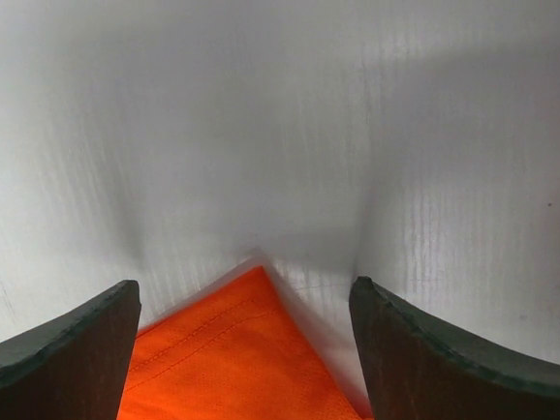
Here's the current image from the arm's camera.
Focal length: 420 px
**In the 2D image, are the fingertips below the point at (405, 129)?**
Yes.

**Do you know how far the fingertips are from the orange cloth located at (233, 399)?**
Roughly 2.4 inches.

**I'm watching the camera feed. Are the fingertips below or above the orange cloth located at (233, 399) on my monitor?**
Above.

